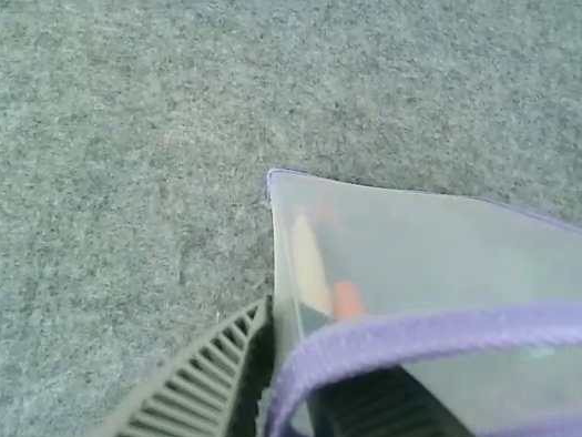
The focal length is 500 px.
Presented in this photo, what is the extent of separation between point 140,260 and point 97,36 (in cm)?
14.0

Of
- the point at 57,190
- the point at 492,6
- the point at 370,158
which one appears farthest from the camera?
the point at 492,6

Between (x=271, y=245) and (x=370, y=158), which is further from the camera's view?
(x=370, y=158)

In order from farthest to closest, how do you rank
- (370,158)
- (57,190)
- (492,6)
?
(492,6) > (370,158) > (57,190)

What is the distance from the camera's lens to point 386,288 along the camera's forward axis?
0.256m

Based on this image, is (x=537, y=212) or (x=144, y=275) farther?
(x=537, y=212)

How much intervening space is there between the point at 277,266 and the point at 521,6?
27.7 cm

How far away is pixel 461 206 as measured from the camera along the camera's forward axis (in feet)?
0.977

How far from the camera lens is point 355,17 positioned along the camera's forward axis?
341 mm

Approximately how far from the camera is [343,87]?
322 mm

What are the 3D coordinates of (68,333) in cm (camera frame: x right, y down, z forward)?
(-10.8, 5.6, 24.9)

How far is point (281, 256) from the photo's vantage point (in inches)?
10.47

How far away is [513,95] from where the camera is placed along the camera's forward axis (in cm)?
34.2

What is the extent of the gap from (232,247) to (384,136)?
12.0cm

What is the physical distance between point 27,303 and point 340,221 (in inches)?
6.38

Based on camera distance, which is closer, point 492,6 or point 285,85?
point 285,85

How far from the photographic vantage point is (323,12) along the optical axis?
1.109ft

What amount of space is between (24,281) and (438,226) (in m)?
0.219

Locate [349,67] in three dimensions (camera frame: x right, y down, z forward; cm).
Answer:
(3.8, -9.8, 32.8)

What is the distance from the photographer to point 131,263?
264 mm

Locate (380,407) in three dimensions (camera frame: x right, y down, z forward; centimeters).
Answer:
(1.7, 3.5, 9.2)

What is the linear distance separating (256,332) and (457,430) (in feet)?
0.179

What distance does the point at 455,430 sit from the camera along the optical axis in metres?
0.083
